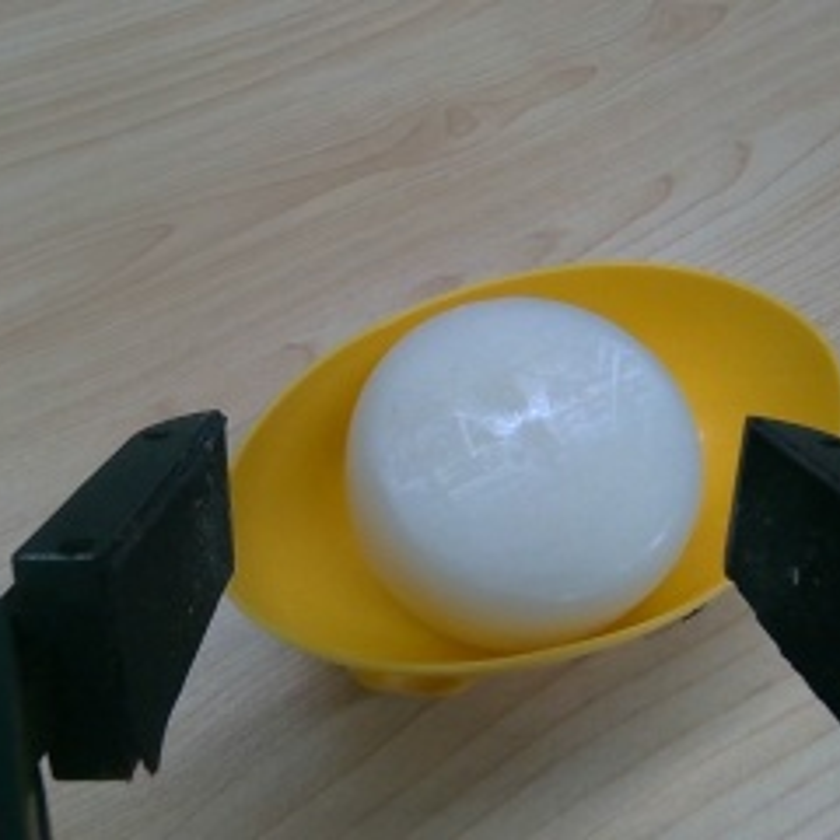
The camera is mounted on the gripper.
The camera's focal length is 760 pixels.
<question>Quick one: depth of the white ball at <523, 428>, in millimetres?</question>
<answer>~133 millimetres</answer>
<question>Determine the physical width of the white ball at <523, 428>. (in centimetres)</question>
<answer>~6.2 centimetres</answer>
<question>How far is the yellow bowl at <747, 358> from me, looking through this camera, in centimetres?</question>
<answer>~16.3 centimetres</answer>
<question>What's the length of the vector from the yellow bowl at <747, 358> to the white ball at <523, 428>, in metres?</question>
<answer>~0.063 metres</answer>
